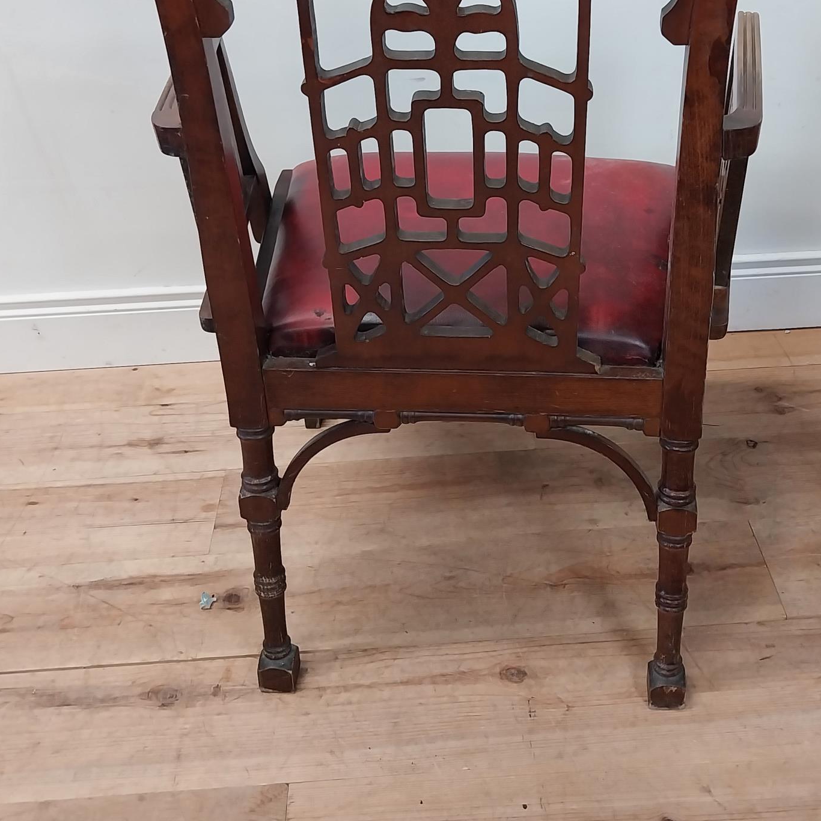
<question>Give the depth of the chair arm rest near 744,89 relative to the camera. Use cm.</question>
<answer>roughly 176 cm</answer>
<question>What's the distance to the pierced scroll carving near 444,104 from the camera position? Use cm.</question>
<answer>roughly 160 cm</answer>
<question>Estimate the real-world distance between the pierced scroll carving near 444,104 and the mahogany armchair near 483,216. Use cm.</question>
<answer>roughly 17 cm</answer>
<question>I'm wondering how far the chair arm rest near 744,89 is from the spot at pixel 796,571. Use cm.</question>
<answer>roughly 69 cm</answer>
